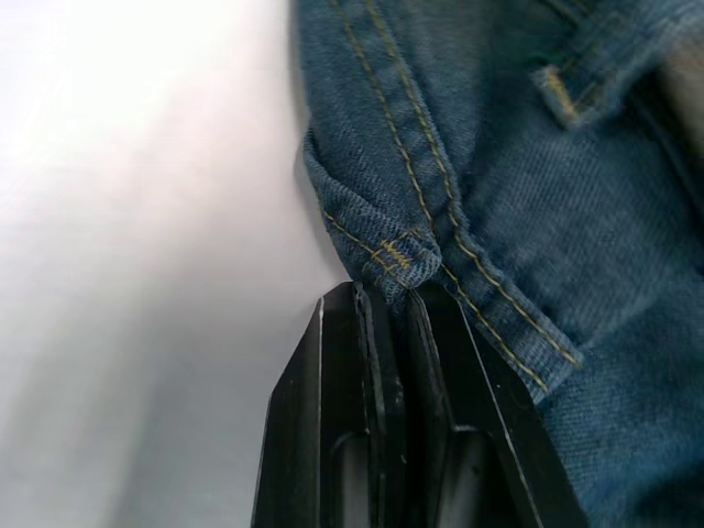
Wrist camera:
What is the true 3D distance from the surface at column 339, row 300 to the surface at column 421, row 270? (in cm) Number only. 1.7
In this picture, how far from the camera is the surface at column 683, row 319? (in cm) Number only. 8.7
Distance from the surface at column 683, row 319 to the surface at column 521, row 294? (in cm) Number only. 3.6
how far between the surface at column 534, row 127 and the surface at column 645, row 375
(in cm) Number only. 5.6
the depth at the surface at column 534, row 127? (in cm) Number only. 9.0
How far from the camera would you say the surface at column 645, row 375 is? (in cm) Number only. 8.5
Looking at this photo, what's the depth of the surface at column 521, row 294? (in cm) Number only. 8.3
